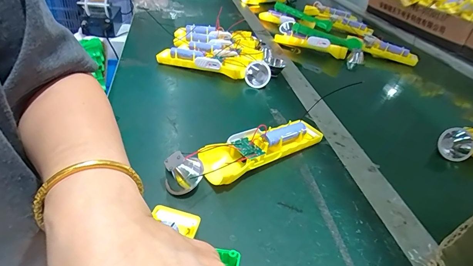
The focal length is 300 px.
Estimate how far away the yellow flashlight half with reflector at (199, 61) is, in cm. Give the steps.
Edges: (155, 57), (270, 77)
Real span: about 21.0 cm
Apparent span = sqrt((270 - 155)^2 + (77 - 57)^2) = 117 px
Depth = focal length * real span / apparent span = 300 * 21.0 / 117 = 53.8 cm
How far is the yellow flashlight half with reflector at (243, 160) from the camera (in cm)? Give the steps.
Edges: (165, 183), (322, 134)
Real span: about 19.1 cm
Apparent span = sqrt((322 - 165)^2 + (183 - 134)^2) = 164 px
Depth = focal length * real span / apparent span = 300 * 19.1 / 164 = 34.9 cm
